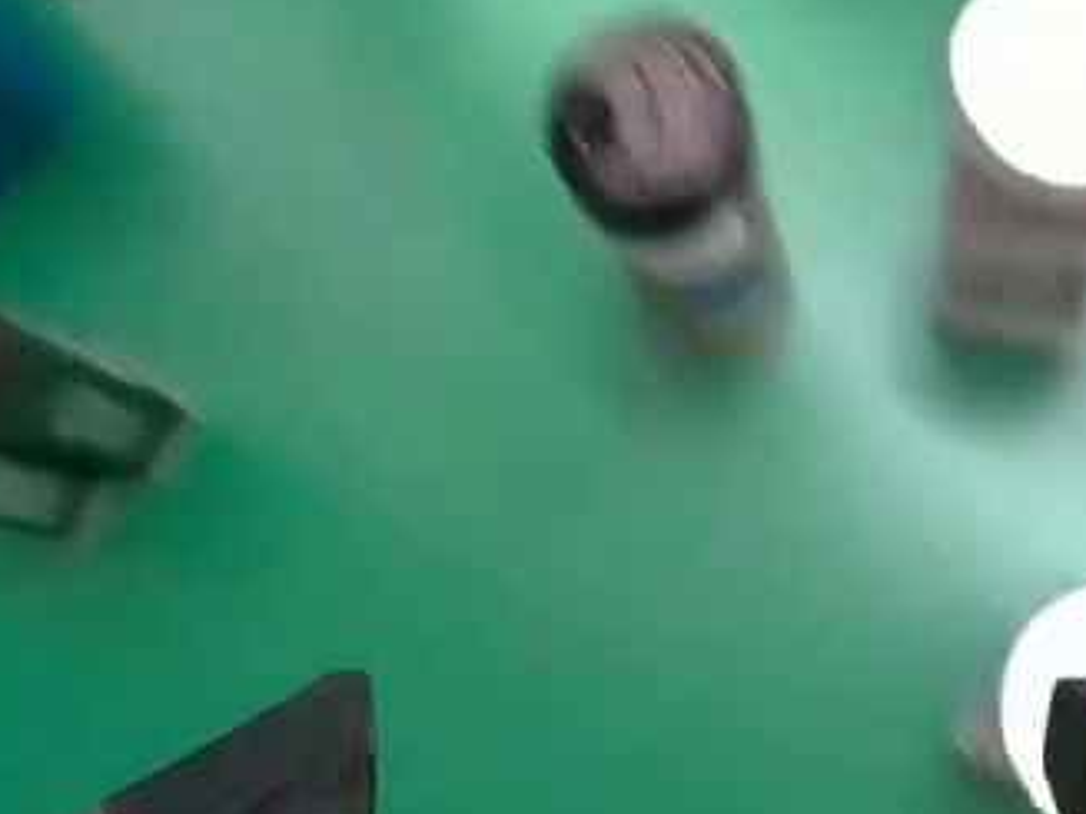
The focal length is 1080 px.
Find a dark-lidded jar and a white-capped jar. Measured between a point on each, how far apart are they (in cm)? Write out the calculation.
Dark-lidded jar: at (652, 147), depth ~ 22.7 cm
White-capped jar: at (1081, 44), depth ~ 20.7 cm
Difference in the image plane ~ 8.3 cm
Depth difference = 22.7 - 20.7 = 2.0 cm
Distance = sqrt(difference in the image plane**2 + depth difference**2) = sqrt(8.3**2 + 2.0**2) = 8.5 cm
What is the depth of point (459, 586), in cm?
33.9
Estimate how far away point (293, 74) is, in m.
0.387
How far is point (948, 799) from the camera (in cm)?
29.3
